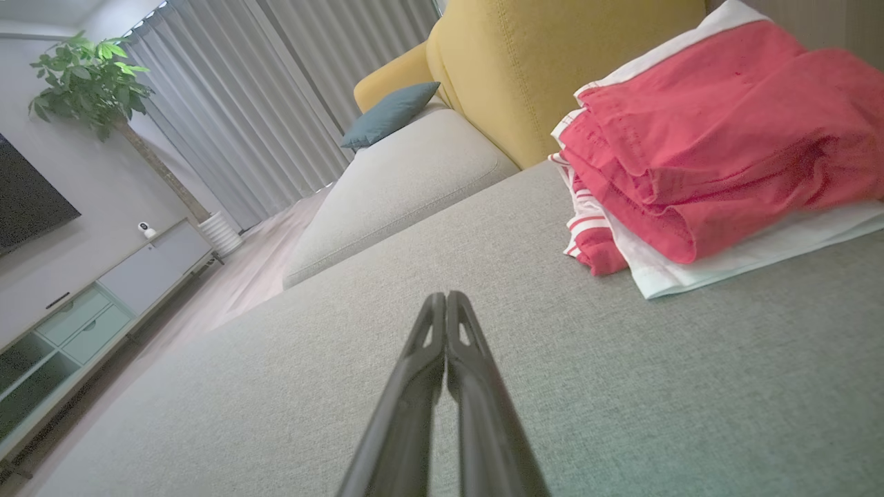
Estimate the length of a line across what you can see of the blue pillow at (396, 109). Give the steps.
True size ≈ 53.6 cm
Opposite edges: (349, 148), (430, 82)
Size in pixels = sqrt((430 - 349)^2 + (148 - 82)^2) = 104 px
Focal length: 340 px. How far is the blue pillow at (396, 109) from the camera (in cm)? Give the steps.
Depth = focal length * true size / size in pixels = 340 * 53.6 / 104 = 175.2 cm
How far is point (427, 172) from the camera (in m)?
0.72
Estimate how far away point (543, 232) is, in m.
0.29
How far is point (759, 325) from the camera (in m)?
0.16
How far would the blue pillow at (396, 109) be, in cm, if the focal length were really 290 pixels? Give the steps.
Depth = focal length * true size / size in pixels = 290 * 53.6 / 104 = 149.5 cm
